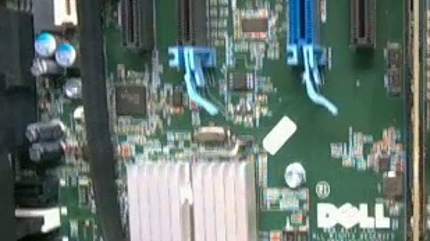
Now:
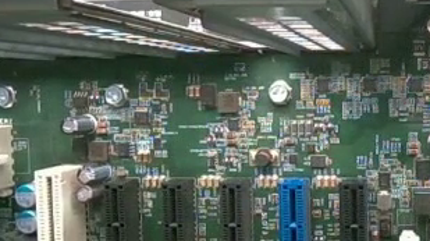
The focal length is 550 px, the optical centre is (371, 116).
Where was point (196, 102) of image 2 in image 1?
out of view
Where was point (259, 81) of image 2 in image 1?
out of view
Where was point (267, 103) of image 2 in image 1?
out of view
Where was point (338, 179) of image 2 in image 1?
out of view
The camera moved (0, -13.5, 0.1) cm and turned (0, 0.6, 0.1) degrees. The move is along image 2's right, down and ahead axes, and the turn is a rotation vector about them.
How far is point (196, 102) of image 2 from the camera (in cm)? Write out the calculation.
In image 1: out of view, so can't triangulate
Depth by eye ≈ 19.2 cm
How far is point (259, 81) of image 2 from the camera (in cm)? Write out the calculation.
In image 1: out of view, so can't triangulate
Depth by eye ≈ 19.0 cm
